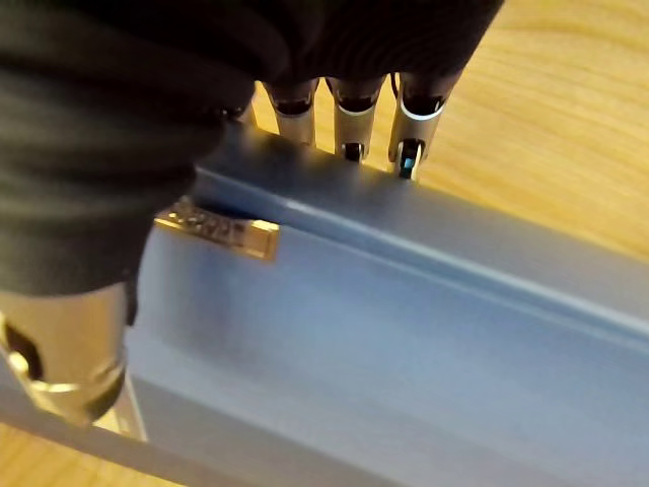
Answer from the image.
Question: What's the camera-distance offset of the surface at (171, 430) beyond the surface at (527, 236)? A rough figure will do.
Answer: Approx. 6 cm.

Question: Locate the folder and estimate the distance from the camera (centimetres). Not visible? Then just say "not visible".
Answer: (405, 324), 9 cm

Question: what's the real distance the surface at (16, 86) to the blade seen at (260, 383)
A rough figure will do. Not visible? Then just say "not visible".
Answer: not visible

